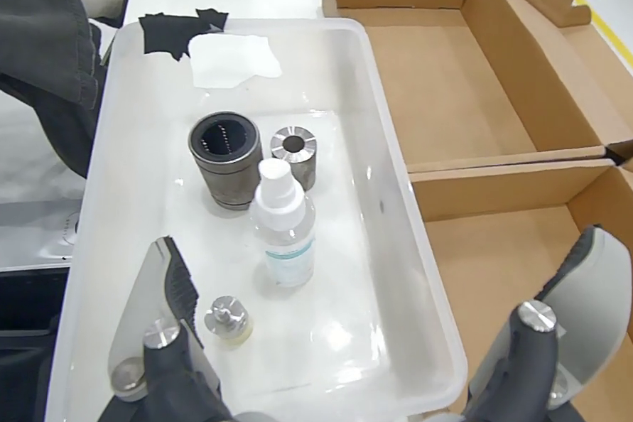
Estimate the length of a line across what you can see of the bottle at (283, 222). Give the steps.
Real size ≈ 3.4 cm
Endpoints: (255, 222), (314, 222)
Size in pixels = 314 - 255 = 59 px
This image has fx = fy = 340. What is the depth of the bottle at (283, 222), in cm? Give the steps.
Distance from the camera = focal length * real size / size in pixels = 340 * 3.4 / 59 = 19.6 cm
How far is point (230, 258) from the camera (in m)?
0.284
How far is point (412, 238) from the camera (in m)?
0.208
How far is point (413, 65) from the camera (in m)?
0.421
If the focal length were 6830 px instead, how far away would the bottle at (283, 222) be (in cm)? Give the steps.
Distance from the camera = focal length * real size / size in pixels = 6830 * 3.4 / 59 = 393.6 cm
